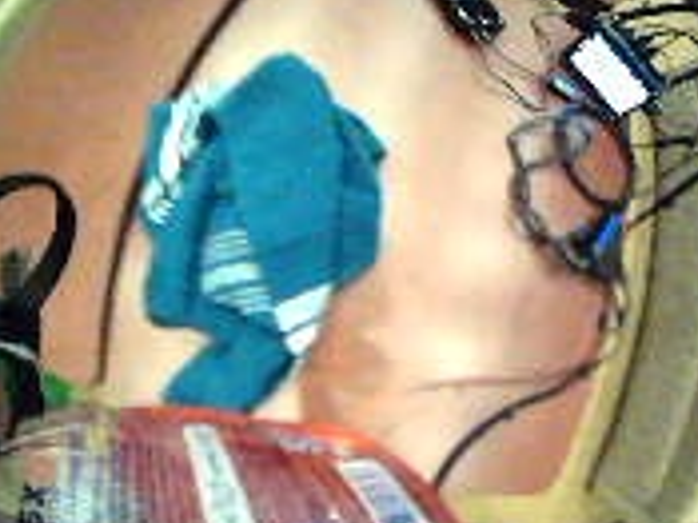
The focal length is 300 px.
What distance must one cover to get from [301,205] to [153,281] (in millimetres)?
157

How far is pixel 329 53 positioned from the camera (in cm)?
30.7

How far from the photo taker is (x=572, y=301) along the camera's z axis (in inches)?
12.91

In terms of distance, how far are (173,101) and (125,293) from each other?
0.227 m

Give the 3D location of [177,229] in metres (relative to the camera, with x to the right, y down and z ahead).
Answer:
(-0.152, -0.032, 0.246)

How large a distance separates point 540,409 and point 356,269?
0.973ft

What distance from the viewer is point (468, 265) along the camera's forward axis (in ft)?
1.044

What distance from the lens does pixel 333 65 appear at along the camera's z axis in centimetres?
30.8

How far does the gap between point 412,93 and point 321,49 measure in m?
0.114

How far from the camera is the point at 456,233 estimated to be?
31.8 centimetres

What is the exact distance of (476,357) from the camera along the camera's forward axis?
317 mm

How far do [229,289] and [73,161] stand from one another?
11.80 inches

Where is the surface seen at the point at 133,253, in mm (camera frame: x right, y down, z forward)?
(-239, -16, 289)

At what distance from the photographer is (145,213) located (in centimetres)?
25.2

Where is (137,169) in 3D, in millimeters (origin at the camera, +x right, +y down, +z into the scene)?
(-238, -114, 293)

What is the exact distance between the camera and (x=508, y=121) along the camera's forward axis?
326 mm

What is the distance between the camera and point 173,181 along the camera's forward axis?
249mm

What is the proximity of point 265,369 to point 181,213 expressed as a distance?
16.1cm
